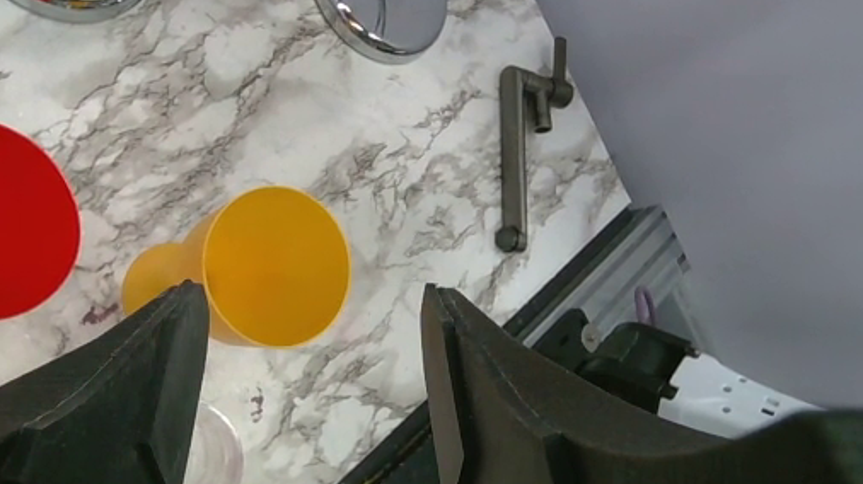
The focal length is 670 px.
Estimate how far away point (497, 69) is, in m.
0.70
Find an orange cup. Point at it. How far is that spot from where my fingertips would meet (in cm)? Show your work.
Where the fingertips would meet: at (313, 302), depth ≈ 14.9 cm
Orange cup: at (272, 261), depth ≈ 39.9 cm
Forward = object depth - fingertip depth = 39.9 - 14.9 = 25.0 cm
Right of the fingertips ≈ -3.6 cm
Down from the fingertips ≈ 0.7 cm
Total distance = √(forward² + right² + down²) = √(25.0² + (-3.6)² + 0.7²) = 25.3 cm
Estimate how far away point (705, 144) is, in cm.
72.8
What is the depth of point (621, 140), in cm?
79.8
